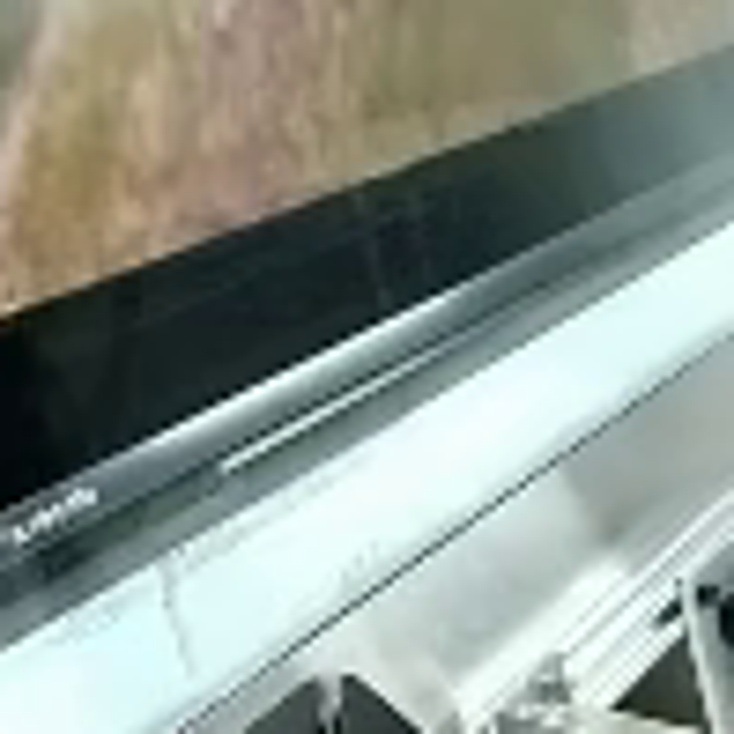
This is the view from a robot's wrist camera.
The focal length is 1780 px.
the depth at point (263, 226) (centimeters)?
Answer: 48.1 centimeters.
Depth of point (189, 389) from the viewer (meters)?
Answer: 0.449 meters.
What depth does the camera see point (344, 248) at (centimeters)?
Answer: 51.2 centimeters.
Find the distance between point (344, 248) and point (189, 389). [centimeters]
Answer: 8.4 centimeters.
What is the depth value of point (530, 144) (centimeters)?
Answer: 60.2 centimeters.
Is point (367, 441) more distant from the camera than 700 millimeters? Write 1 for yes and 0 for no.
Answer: 0
